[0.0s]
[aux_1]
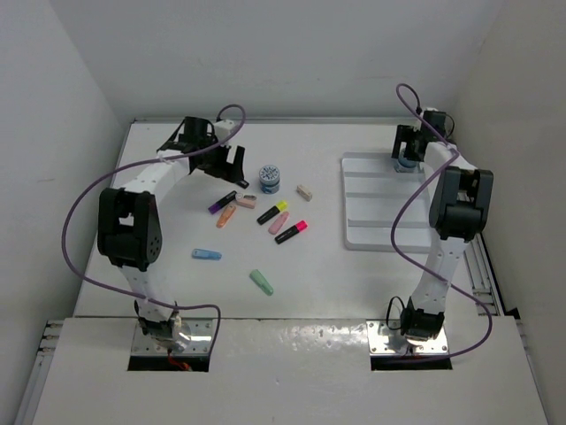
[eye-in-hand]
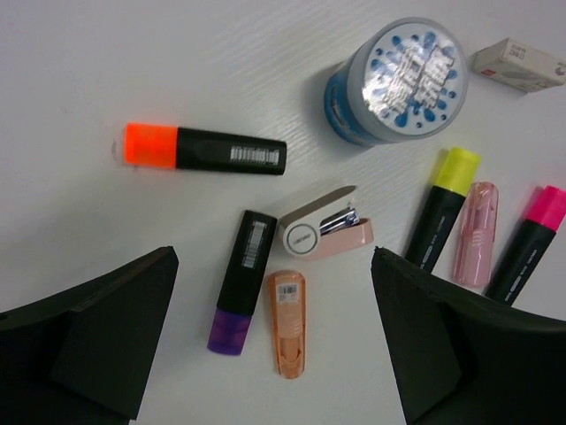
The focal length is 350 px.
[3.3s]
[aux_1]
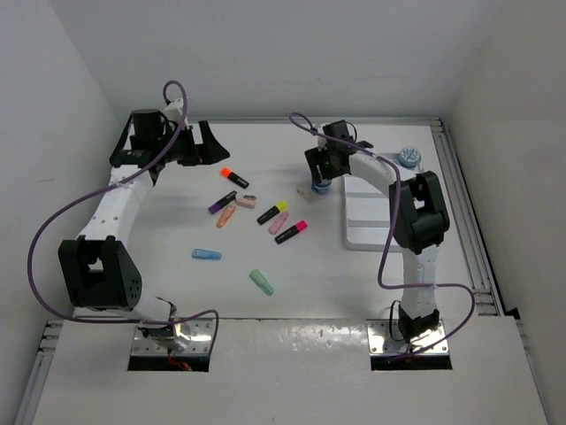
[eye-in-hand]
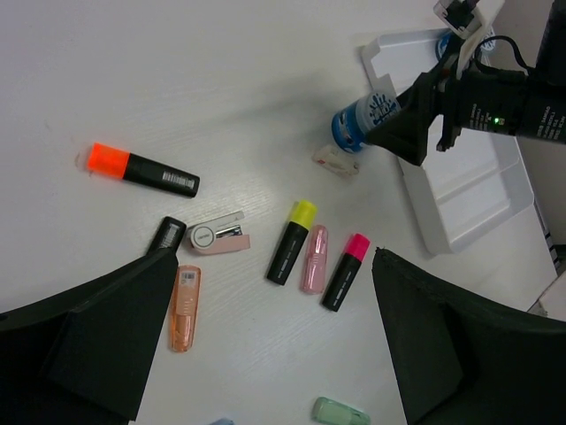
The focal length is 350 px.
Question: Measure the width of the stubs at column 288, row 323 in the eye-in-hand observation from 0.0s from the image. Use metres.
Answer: Roughly 0.025m.

